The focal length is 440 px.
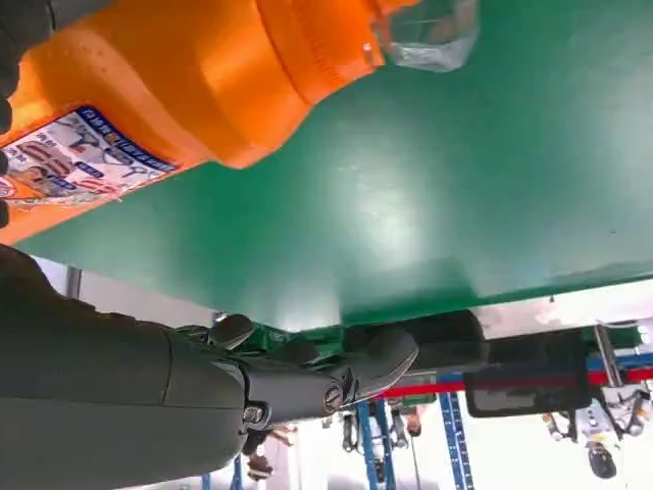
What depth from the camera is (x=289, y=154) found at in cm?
25.5

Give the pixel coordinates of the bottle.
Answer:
(180, 72)

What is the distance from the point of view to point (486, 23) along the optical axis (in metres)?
0.18

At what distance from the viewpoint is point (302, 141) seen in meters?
0.24

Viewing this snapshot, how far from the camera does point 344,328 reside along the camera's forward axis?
0.85 m
